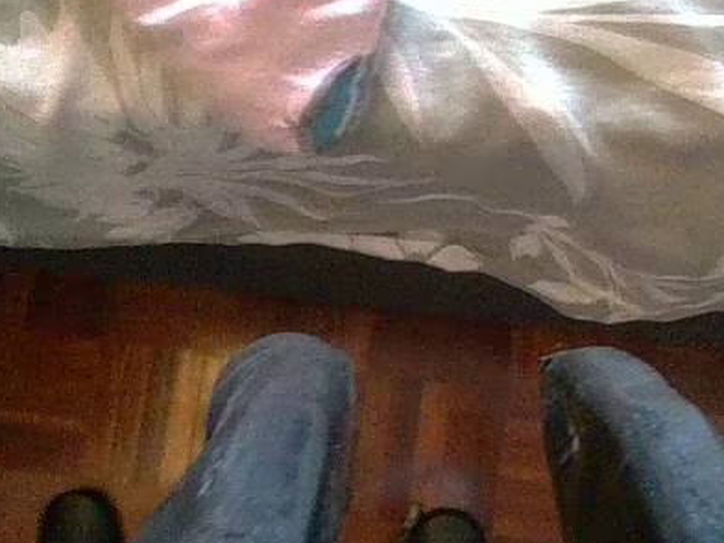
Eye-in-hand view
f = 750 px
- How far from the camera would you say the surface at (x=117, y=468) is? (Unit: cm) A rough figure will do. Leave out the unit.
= 71
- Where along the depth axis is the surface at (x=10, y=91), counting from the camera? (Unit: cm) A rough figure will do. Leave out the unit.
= 32
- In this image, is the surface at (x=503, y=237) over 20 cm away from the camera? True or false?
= True
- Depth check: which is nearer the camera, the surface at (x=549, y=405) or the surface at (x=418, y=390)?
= surface at (x=549, y=405)
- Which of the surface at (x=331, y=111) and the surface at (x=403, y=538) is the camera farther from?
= surface at (x=403, y=538)
